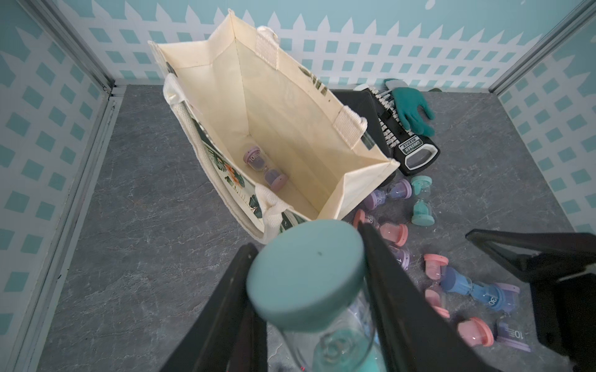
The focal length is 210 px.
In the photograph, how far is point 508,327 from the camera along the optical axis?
0.42 m

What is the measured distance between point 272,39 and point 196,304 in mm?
407

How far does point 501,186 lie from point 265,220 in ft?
2.31

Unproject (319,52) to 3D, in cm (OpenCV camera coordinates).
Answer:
(6.1, -30.2, 51.6)

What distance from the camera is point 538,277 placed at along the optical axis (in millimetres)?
224

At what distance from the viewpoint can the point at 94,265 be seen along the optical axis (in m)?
0.35

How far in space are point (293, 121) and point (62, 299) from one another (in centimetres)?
43.6

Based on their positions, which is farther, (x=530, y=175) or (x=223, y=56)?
(x=530, y=175)

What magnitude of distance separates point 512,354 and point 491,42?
689mm

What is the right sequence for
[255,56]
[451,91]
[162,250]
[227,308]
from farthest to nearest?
[451,91] → [162,250] → [255,56] → [227,308]

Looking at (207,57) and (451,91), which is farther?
(451,91)

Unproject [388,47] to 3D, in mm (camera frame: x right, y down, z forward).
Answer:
(237, -321, 526)

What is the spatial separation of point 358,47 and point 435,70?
10.41 inches

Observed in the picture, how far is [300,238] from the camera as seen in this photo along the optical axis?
90 millimetres

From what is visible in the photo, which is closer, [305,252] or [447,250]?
[305,252]

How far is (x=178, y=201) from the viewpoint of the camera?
44.4cm

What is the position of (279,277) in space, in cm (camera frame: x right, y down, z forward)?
(-0.6, 3.3, 7.7)

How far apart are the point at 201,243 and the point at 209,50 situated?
1.046 ft

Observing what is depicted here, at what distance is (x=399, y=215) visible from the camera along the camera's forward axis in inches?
19.34

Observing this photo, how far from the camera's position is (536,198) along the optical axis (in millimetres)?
571

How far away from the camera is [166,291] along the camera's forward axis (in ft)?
1.18

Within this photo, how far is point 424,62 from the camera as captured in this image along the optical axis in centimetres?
57.4

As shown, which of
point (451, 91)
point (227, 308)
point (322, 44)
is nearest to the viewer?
point (227, 308)
